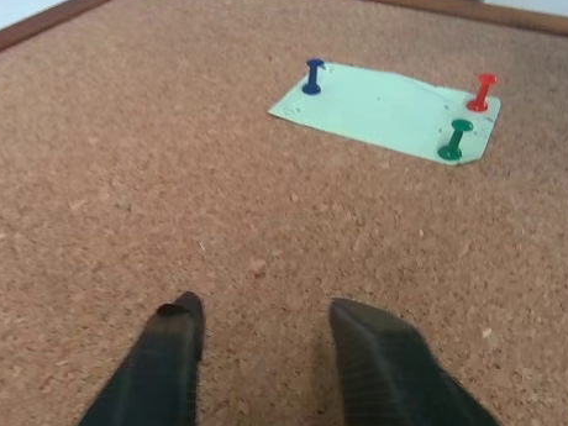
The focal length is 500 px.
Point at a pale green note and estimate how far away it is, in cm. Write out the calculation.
Pixel: (387, 109)
Endpoints: (292, 88), (489, 135)
Size in the image = √((489 − 292)² + (135 − 88)²) = 203 px
Physical size ≈ 7.6 cm
Depth = focal length × physical size ÷ size in the image = 500 × 7.6 ÷ 203 = 18.7 cm
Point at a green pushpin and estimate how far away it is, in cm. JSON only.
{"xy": [450, 152], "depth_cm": 16.7}
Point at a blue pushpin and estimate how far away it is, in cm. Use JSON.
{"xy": [313, 89], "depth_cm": 19.7}
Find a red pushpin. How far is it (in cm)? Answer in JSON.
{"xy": [477, 105], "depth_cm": 18.6}
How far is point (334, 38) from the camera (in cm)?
23.4
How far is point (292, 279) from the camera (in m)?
0.13
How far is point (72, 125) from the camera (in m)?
0.19
